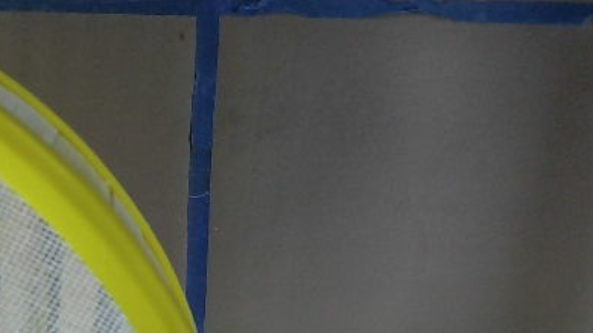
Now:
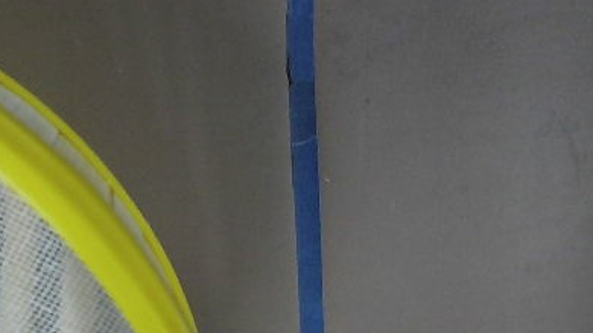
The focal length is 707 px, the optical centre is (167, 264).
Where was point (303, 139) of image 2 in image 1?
[198, 193]
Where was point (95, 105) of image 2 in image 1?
hidden
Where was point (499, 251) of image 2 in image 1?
[357, 302]
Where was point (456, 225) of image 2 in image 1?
[322, 277]
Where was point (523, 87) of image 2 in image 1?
[386, 172]
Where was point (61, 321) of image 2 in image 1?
moved
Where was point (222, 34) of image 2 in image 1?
[139, 103]
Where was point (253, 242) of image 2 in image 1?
hidden
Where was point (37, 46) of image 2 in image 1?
out of view
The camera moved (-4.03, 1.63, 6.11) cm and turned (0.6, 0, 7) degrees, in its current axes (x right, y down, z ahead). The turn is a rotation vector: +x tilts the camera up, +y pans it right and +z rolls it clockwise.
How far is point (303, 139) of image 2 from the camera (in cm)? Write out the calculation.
Same point in image 1: (198, 193)
Lens distortion: small
Without the rotation = (198, 193) rotated by (-0.6, 0, -7) degrees = (190, 197)
Disparity in x = 190 - 303 = -113 px
Pixels from centre = 190 - 167 = 23 px
Depth = (focal length · move right - pixels from centre · move ahead) / disparity = (707 · (-4.03) - 23 · 6.11) / (-113) = (-2849.21 - 140.53) / (-113) = -2989.74 / (-113) = 26.5 cm
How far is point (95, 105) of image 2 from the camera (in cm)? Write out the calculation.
Same point in image 1: hidden, so can't triangulate
Depth ≈ 25.0 cm
